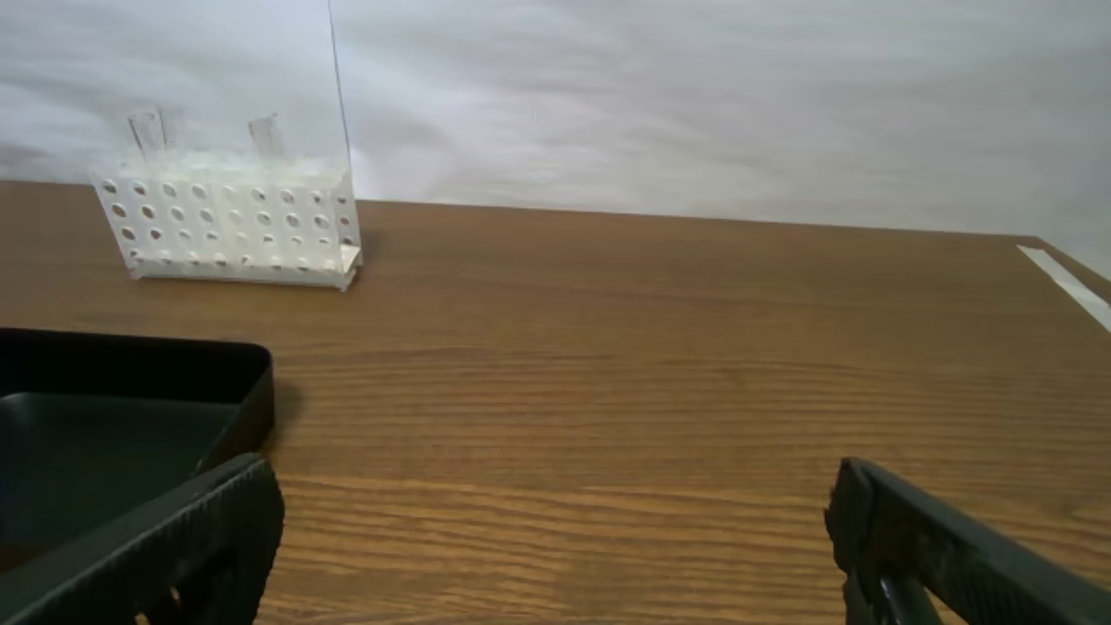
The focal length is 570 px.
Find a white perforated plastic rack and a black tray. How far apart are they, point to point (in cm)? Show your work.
White perforated plastic rack: at (217, 216), depth ≈ 43.3 cm
Black tray: at (129, 408), depth ≈ 33.7 cm
Offset across the image ≈ 13.3 cm
Depth offset = 43.3 - 33.7 = 9.6 cm
Distance = sqrt(offset across the image^2 + depth offset^2) = sqrt(13.3^2 + 9.6^2) = 16.4 cm
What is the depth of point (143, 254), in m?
0.450
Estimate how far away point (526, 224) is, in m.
0.589
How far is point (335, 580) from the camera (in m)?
0.258
